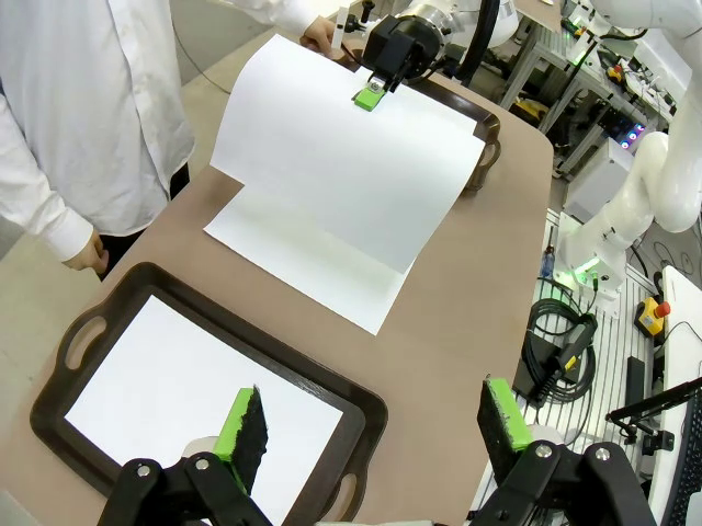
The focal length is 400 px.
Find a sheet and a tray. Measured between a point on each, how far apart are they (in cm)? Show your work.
Sheet: at (279, 238), depth ≈ 58.5 cm
Tray: at (352, 444), depth ≈ 46.6 cm
Difference across the image ≈ 28.7 cm
Depth difference = 58.5 - 46.6 = 11.9 cm
Distance = √(difference across the image² + depth difference²) = √(28.7² + 11.9²) = 31.1 cm
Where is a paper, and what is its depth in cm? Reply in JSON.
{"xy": [378, 175], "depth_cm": 45.0}
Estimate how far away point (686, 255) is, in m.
2.296
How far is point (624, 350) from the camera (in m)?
0.817
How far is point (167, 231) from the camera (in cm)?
54.8
